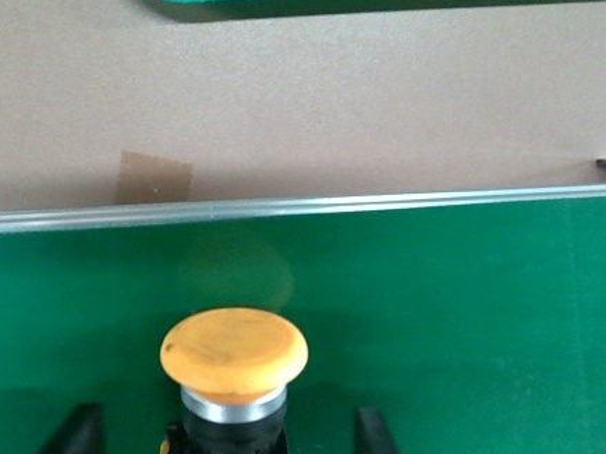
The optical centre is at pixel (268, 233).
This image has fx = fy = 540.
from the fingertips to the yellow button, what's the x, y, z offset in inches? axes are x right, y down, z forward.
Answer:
(0.1, -1.1, -1.1)
